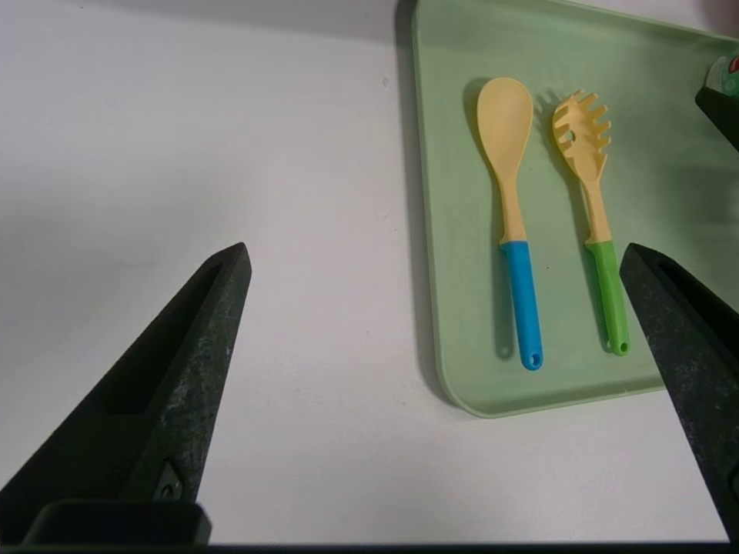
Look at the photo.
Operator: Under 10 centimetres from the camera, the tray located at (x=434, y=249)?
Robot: no
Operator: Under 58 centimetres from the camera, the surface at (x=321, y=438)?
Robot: yes
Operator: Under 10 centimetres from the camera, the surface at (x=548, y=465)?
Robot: no
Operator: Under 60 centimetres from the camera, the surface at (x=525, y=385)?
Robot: yes
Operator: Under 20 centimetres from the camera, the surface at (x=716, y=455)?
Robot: yes
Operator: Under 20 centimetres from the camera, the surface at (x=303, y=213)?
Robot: no
